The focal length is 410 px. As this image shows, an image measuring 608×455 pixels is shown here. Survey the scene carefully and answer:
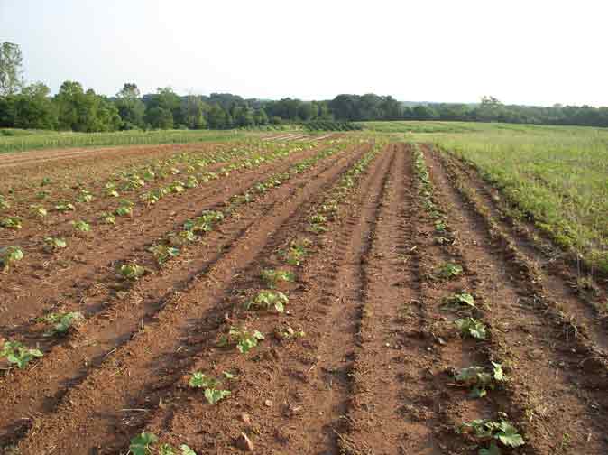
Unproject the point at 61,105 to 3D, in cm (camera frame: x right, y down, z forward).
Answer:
(-4373, -2207, 7319)

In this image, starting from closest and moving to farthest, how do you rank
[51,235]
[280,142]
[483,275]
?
[483,275], [51,235], [280,142]

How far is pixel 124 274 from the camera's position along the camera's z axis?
22.2ft

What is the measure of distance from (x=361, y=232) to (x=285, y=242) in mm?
1959

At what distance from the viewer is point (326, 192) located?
13.8 metres

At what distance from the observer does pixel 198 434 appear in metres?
3.49

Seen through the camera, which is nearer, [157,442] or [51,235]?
[157,442]

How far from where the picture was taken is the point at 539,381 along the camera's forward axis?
13.9 ft

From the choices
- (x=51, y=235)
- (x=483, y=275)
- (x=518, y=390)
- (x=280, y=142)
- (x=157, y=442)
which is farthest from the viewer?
(x=280, y=142)

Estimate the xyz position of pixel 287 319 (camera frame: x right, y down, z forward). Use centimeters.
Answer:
(-23, 125, 552)

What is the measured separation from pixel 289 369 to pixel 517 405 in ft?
7.42

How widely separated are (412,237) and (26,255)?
7.79 metres

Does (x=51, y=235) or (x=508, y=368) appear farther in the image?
(x=51, y=235)

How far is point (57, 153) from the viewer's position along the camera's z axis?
30609 millimetres

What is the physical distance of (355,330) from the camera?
17.2 ft

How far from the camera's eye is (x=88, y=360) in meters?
4.56

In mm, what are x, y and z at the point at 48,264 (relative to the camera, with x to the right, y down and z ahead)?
(-4540, 665, 7195)

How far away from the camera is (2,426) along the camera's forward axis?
3.59 metres

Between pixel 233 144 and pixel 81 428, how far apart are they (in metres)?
34.2

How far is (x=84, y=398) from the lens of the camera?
393 cm

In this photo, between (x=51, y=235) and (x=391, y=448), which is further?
(x=51, y=235)

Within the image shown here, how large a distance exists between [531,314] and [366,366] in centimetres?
273

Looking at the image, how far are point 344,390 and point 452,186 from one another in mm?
13131
